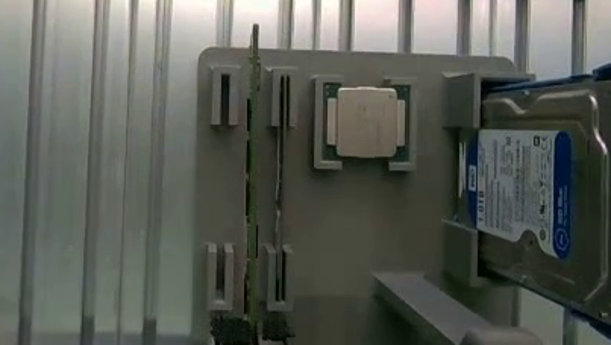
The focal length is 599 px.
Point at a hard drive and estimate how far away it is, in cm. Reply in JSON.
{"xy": [541, 199], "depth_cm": 29.2}
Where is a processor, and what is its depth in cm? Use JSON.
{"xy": [367, 124], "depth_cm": 37.2}
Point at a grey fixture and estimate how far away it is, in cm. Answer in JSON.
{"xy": [345, 260], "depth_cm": 38.2}
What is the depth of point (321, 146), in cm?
37.5
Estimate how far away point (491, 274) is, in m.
0.349
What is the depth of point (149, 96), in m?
0.384
